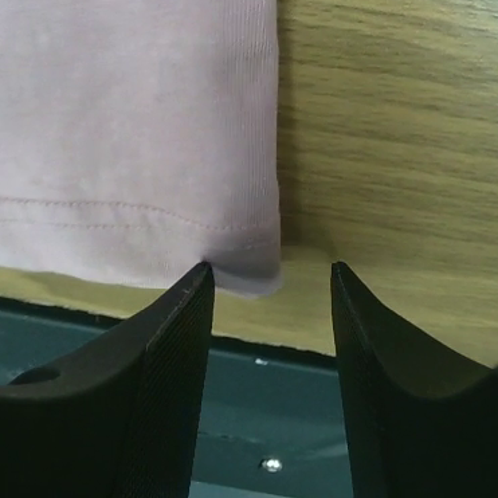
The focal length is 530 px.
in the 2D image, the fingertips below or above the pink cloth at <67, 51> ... Below
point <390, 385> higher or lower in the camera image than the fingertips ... Lower
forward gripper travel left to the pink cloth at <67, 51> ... 21 mm
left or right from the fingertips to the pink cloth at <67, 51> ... Left
